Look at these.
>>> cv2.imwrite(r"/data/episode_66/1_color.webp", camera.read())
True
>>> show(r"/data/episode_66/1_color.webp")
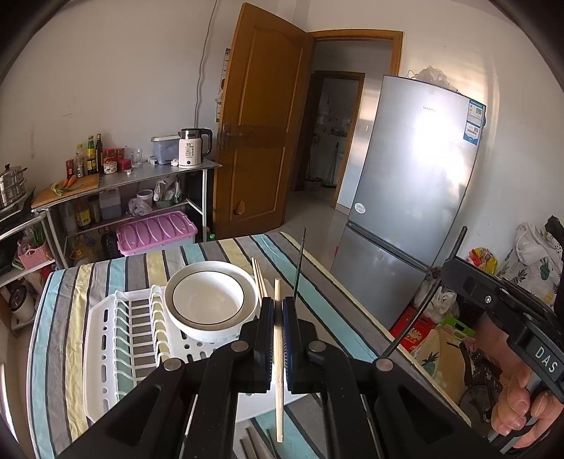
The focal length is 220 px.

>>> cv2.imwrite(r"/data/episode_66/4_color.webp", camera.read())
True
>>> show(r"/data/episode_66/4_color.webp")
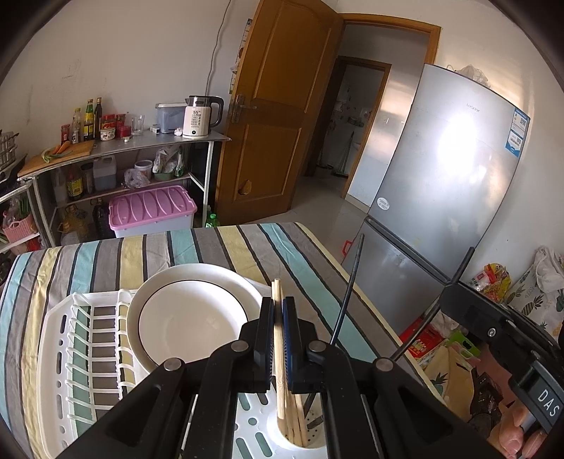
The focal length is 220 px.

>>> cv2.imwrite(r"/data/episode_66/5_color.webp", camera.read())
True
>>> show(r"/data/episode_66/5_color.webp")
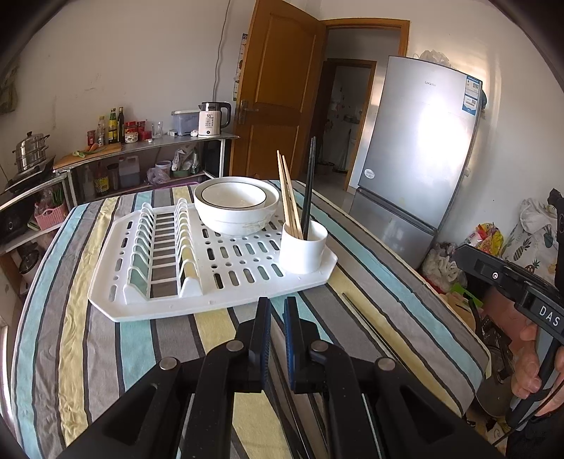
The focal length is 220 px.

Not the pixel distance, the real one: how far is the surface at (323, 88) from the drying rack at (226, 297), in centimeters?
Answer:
346.9 cm
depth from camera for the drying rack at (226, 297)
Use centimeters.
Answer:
27.4 cm
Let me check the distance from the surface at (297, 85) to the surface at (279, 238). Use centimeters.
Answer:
169.8 cm
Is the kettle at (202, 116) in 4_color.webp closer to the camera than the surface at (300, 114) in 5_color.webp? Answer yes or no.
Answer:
yes
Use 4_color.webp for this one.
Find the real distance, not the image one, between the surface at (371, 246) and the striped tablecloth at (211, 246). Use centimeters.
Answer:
76.1 cm
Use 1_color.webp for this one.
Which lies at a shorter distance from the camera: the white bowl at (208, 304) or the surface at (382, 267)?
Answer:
the white bowl at (208, 304)
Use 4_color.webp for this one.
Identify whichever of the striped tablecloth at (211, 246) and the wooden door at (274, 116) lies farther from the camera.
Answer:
the wooden door
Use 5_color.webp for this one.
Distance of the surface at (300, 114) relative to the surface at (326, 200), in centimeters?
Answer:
146.0 cm
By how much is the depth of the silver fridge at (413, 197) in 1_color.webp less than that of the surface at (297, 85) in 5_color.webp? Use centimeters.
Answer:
66.6 cm
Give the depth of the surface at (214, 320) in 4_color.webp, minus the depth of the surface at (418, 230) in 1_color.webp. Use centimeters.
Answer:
-57.0 cm
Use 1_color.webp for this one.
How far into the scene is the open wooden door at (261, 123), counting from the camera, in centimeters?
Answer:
142.5 cm
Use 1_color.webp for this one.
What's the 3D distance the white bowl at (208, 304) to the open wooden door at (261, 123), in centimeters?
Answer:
148.2 cm
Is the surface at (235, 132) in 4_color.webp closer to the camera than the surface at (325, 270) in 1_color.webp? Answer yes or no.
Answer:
no
